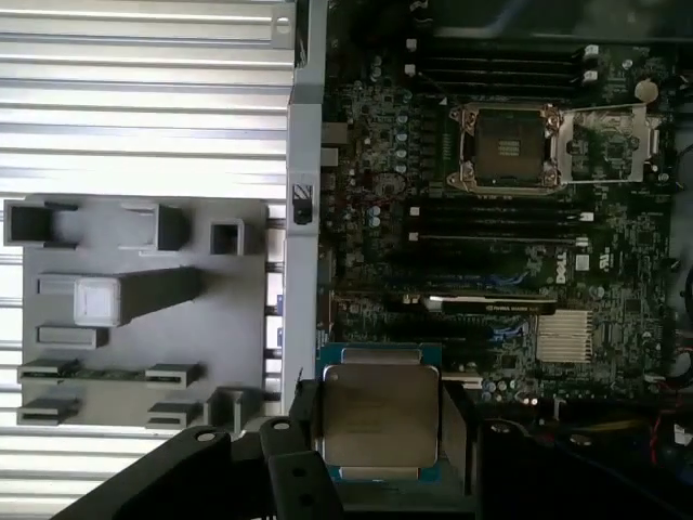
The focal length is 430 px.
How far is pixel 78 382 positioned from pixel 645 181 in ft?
1.738

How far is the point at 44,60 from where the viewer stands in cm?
38.1

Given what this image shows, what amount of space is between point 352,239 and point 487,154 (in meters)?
0.135

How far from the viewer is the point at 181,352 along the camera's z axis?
38.5 cm

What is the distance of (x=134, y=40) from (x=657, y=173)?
0.473m

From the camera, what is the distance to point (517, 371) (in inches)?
14.50

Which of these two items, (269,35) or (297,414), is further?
(269,35)

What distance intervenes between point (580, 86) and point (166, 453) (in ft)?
1.309

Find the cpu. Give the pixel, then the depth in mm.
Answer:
(379, 418), 157 mm

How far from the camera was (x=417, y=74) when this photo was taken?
1.163 ft

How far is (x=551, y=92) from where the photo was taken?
357mm

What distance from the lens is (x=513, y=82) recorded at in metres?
0.358

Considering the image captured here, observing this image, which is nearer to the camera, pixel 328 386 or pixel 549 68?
pixel 328 386

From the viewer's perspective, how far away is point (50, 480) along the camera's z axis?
39.8 cm

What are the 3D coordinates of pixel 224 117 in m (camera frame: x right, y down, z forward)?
(-0.110, -0.132, 0.382)

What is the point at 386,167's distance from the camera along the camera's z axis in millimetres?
360

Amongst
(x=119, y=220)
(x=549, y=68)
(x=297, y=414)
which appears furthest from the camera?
(x=119, y=220)

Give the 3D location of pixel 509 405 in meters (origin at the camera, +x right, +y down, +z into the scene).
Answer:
(0.139, 0.121, 0.366)
